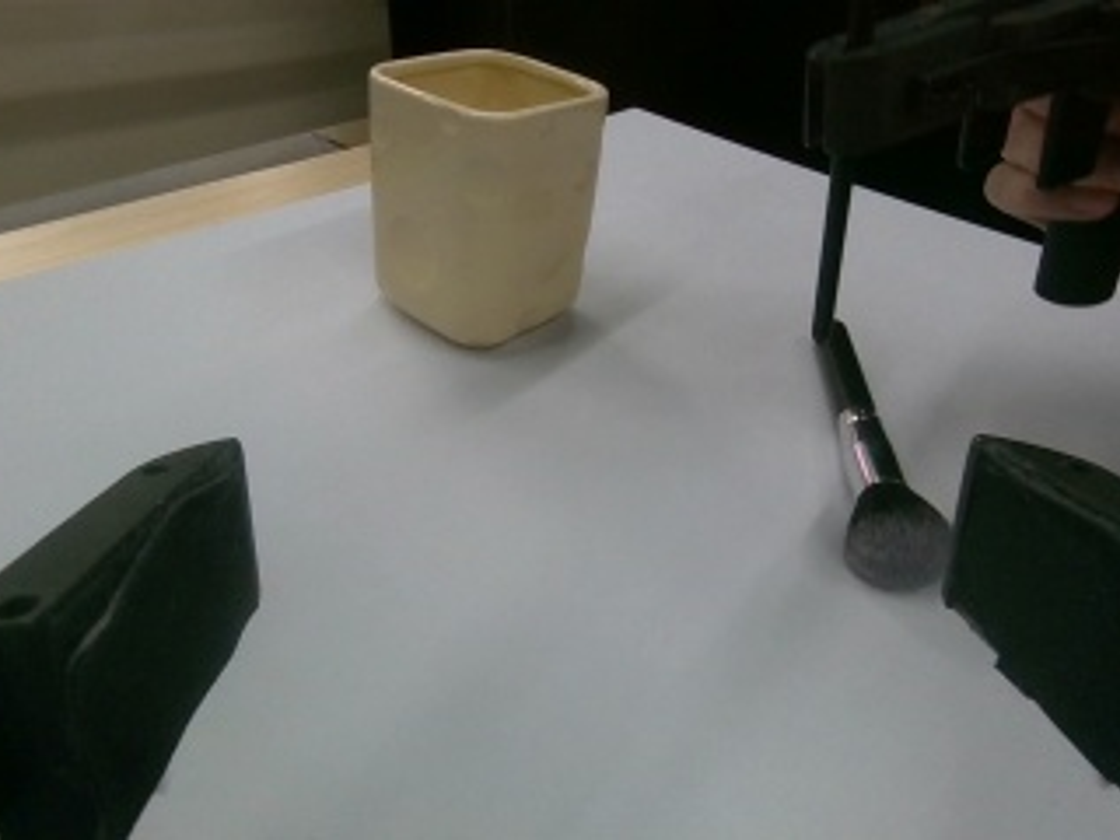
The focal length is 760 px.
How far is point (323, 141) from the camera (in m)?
1.730
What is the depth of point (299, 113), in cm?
166.7
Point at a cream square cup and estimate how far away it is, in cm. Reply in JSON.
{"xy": [488, 120], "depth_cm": 27.9}
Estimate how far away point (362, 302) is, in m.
0.374
